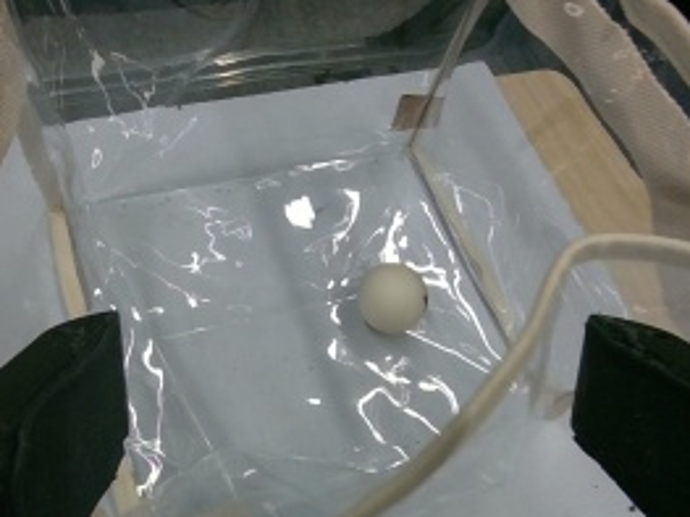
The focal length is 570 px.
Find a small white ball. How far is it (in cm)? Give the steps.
Pixel: (392, 300)
Opposite edges: (392, 263), (392, 334)
Size in pixels = 334 − 263 = 71 px
Physical size ≈ 4.3 cm
Distance from the camera = focal length × physical size ÷ size in pixels = 570 × 4.3 ÷ 71 = 34.5 cm
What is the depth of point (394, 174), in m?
0.39
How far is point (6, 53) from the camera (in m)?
0.19
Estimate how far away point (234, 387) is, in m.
0.31
